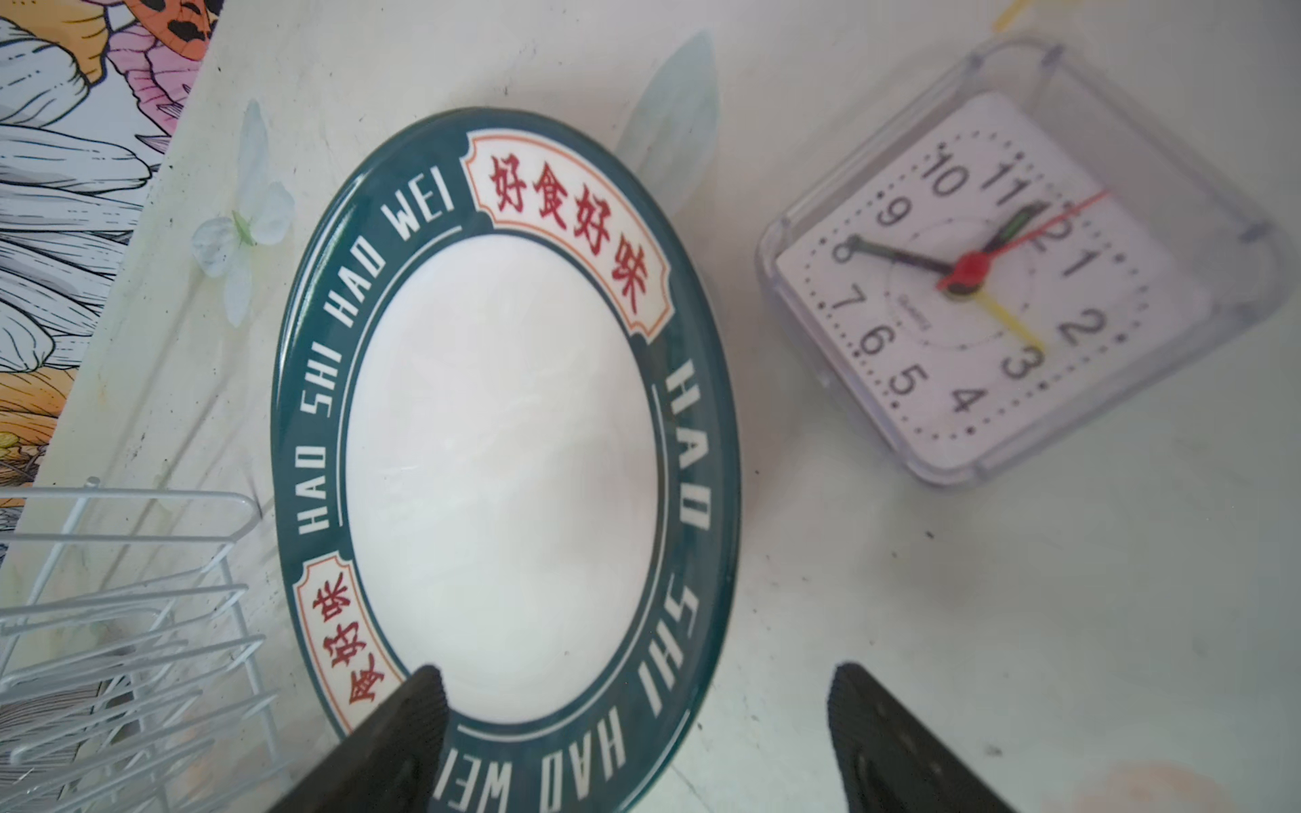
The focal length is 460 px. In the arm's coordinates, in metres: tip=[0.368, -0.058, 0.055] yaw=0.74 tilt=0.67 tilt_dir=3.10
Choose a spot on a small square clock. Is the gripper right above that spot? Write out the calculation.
Small square clock: at (1023, 255)
Going straight down, the gripper lands at: (668, 652)
Error right in the picture ≈ 0.066 m
Error up in the picture ≈ 0.080 m
Picture right, in the arm's axes = (cos(yaw), sin(yaw)) = (cos(0.74), sin(0.74)) = (0.738, 0.674)
Picture up, in the arm's axes = (-sin(yaw), cos(yaw)) = (-0.674, 0.738)
Move = error right * picture right + error up * picture up = 0.066 * (0.738, 0.674) + 0.080 * (-0.674, 0.738) = (-0.005, 0.104) m
New position = tip + move = (0.368, -0.058) + (-0.005, 0.104) = (0.363, 0.046) m
Length of the move = sqrt((-0.005)^2 + 0.104^2) = 0.104 m
Lined up (within 0.02 m)? 0.104 >= 0.02, so no
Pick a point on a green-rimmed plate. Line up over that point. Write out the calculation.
Green-rimmed plate: at (508, 467)
Going straight down, the gripper lands at: (668, 652)
Error right in the picture ≈ -0.067 m
Error up in the picture ≈ 0.038 m
Picture right, in the arm's axes = (cos(yaw), sin(yaw)) = (cos(0.74), sin(0.74)) = (0.738, 0.674)
Picture up, in the arm's axes = (-sin(yaw), cos(yaw)) = (-0.674, 0.738)
Move = error right * picture right + error up * picture up = -0.067 * (0.738, 0.674) + 0.038 * (-0.674, 0.738) = (-0.075, -0.017) m
New position = tip + move = (0.368, -0.058) + (-0.075, -0.017) = (0.293, -0.075) m
Length of the move = sqrt((-0.075)^2 + (-0.017)^2) = 0.077 m
Lined up before the move (within 0.02 m)? 0.077 >= 0.02, so no
